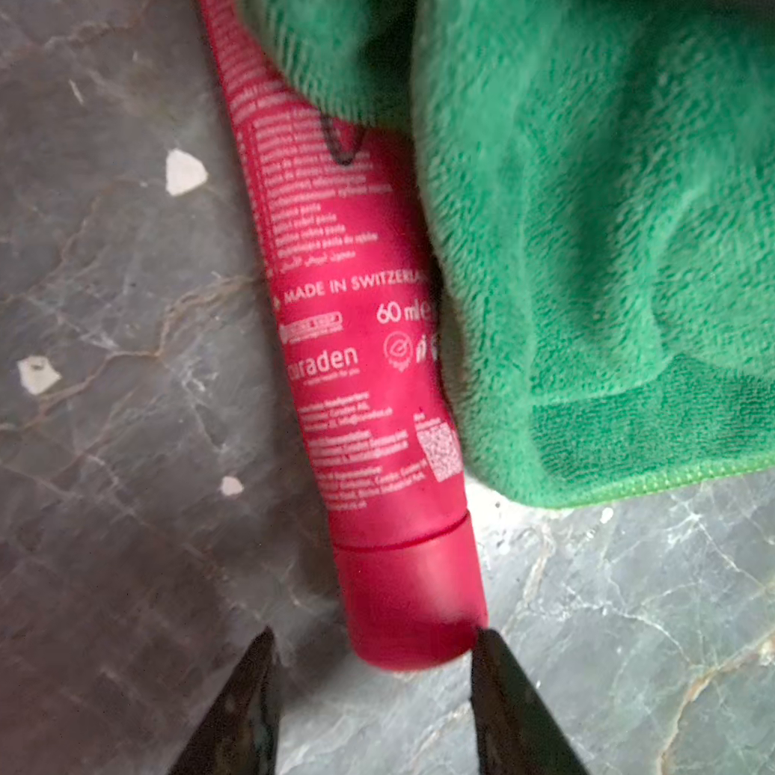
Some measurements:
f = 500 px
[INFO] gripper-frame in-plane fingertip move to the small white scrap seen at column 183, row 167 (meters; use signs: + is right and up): [-0.041, 0.076]
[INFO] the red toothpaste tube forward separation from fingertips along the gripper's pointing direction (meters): 0.033
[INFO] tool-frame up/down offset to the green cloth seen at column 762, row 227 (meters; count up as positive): 0.070
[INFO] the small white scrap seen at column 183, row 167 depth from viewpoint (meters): 0.107
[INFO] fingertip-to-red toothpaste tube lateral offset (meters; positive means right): -0.009
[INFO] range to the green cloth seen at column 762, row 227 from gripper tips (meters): 0.099
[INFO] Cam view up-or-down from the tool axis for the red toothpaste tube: up
